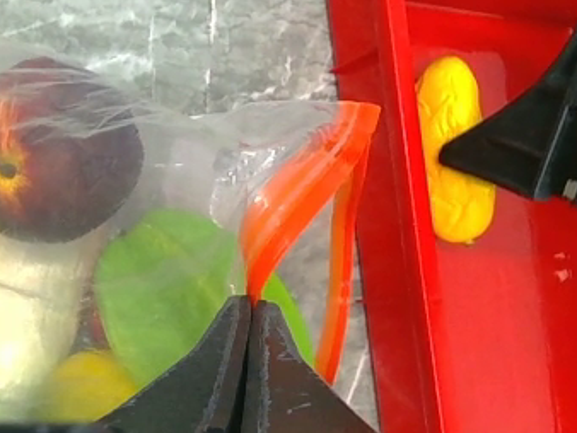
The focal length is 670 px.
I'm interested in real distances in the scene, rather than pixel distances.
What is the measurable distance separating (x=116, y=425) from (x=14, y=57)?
0.294 m

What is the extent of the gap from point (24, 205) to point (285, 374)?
0.677ft

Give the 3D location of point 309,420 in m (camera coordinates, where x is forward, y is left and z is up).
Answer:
(0.082, -0.003, -0.025)

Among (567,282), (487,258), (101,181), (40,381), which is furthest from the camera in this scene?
(567,282)

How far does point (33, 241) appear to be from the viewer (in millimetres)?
276

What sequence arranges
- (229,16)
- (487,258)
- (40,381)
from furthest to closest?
(487,258), (229,16), (40,381)

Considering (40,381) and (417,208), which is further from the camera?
(417,208)

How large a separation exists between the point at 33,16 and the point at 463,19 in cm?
30.9

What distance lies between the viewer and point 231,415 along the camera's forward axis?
0.086 metres

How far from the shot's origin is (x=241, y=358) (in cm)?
10.8

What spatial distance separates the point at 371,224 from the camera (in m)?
0.406

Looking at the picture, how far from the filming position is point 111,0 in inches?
14.20

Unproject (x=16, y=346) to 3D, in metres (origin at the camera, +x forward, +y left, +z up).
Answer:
(0.265, 0.109, -0.052)

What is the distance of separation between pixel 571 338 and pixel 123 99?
39.5cm

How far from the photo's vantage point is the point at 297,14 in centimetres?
42.6

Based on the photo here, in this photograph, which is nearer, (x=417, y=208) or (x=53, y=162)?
(x=53, y=162)

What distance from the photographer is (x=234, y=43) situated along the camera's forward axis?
39.8 cm

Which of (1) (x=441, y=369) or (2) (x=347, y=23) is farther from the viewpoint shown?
(2) (x=347, y=23)

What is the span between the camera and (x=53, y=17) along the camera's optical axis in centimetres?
34.2

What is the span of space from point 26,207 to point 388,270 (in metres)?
0.206

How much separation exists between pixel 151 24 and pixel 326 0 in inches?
4.96

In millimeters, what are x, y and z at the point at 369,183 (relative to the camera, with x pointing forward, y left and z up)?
(406, -49, 20)

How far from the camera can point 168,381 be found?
0.312 ft
